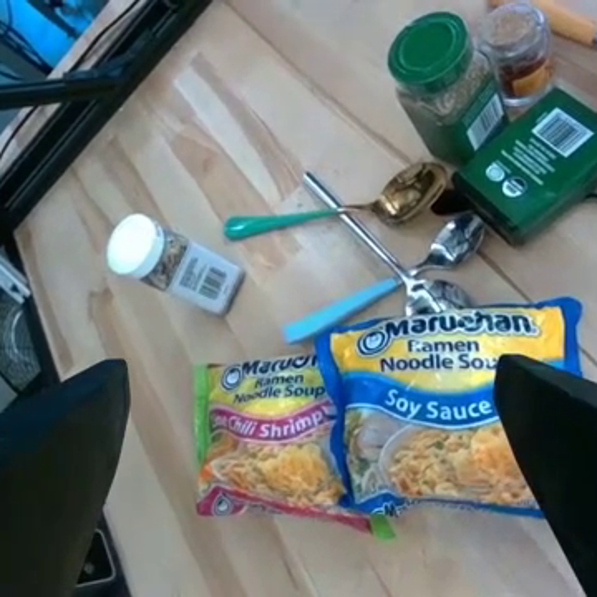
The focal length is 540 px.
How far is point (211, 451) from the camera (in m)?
0.360
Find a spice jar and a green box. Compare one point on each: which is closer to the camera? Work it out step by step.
Spice jar: pixel (153, 256), depth ≈ 36.6 cm
Green box: pixel (548, 160), depth ≈ 31.3 cm
Comparison: 31.3 < 36.6
Closer: green box
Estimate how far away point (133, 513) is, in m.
0.438
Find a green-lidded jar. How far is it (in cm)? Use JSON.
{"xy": [436, 65], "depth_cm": 28.5}
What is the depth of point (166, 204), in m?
0.530
